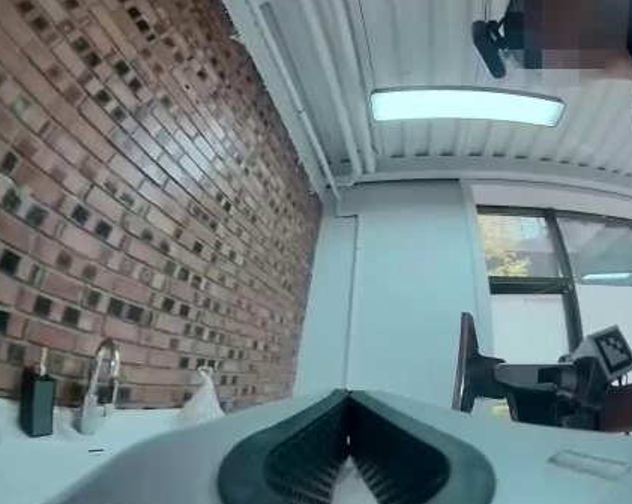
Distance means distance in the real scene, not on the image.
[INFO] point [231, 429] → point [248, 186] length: 46.9 inches.
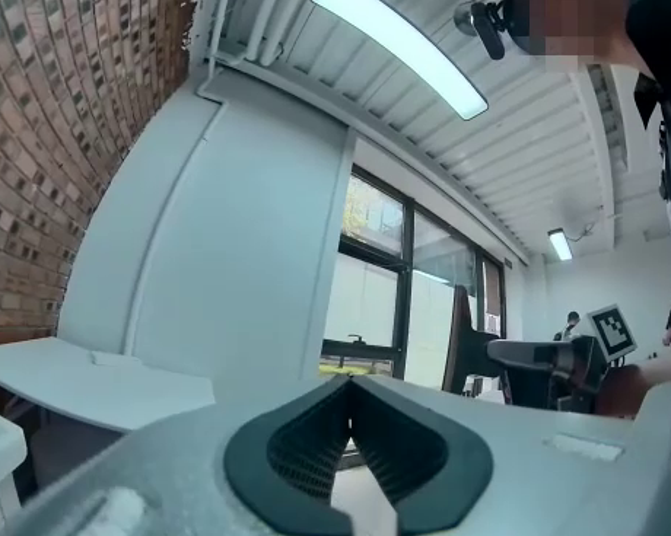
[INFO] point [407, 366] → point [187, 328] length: 72.9 inches.
